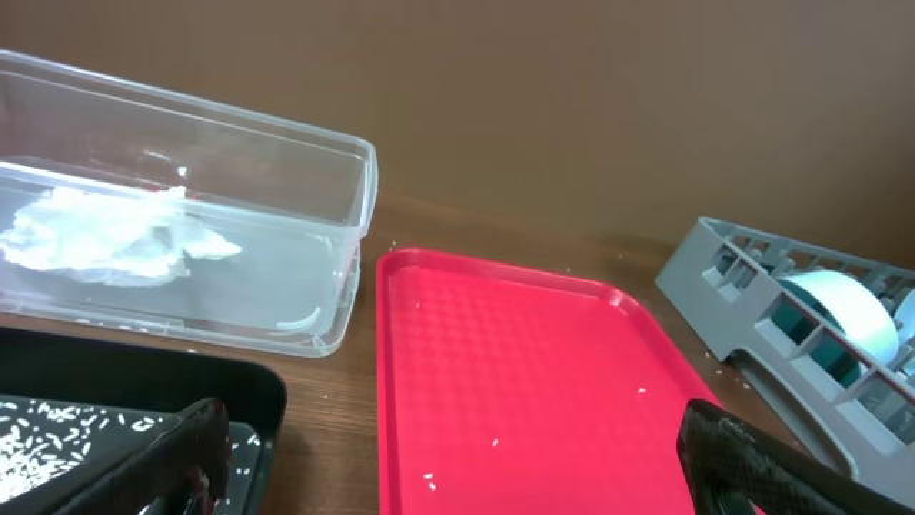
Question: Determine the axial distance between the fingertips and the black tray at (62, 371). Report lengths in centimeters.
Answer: 12.0 cm

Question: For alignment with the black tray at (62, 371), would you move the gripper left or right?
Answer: Left

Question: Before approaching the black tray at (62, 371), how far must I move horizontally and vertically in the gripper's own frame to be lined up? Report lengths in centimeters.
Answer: Left by 20.8 cm / down by 8.7 cm

